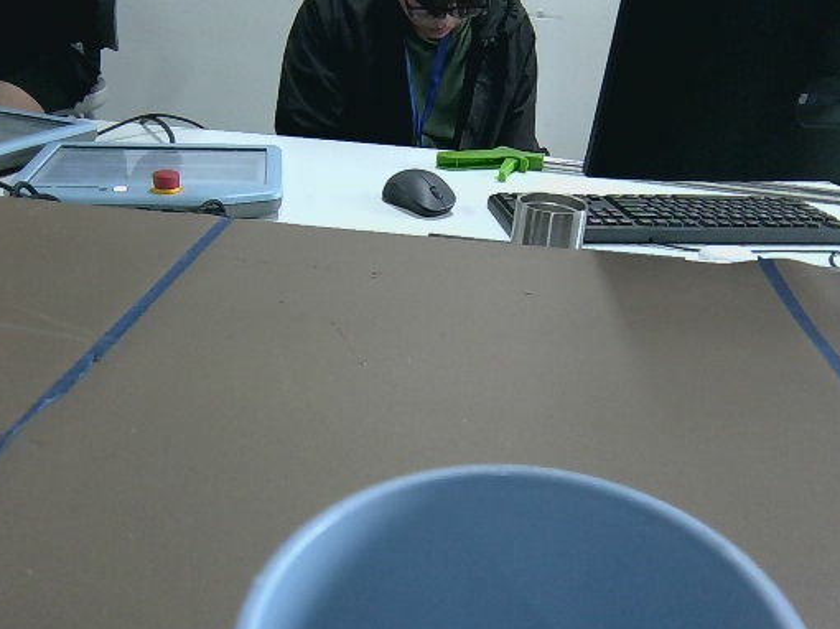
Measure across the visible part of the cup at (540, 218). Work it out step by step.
Physical size ~ 5.5 cm
Edges: (515, 217), (586, 222)
Size in the image = sqrt((586 - 515)**2 + (222 - 217)**2) = 71 px
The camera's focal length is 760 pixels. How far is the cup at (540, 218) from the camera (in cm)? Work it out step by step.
Depth = focal length * physical size / size in the image = 760 * 5.5 / 71 = 58.9 cm
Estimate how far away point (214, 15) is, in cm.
229.2
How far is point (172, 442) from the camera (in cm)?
32.9
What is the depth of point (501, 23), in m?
1.314
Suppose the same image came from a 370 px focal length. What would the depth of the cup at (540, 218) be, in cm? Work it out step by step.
Depth = focal length * physical size / size in the image = 370 * 5.5 / 71 = 28.7 cm
